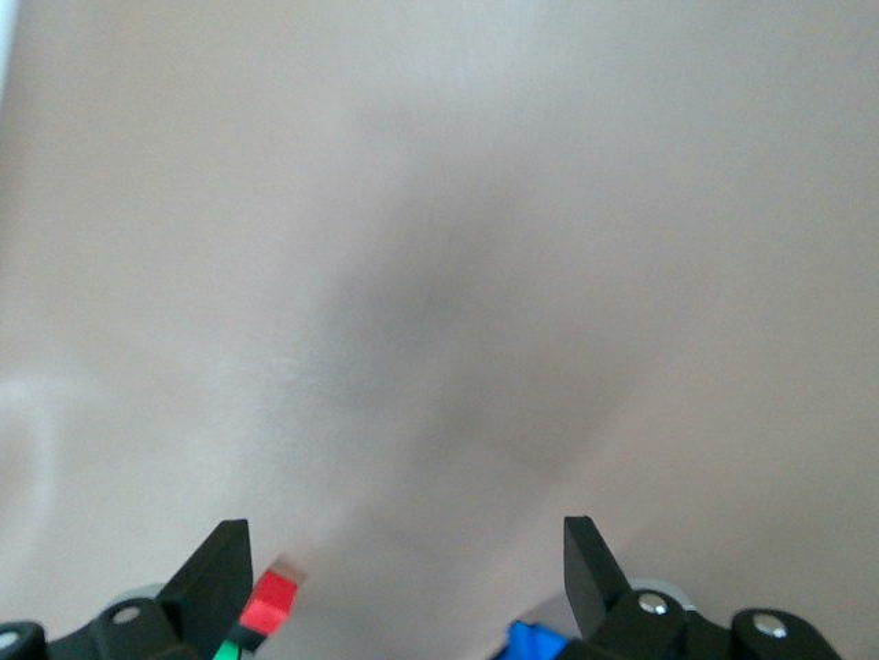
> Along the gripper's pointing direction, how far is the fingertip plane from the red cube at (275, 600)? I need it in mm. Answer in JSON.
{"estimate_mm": 320}
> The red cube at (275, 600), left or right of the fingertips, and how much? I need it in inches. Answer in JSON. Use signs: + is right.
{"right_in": -6}
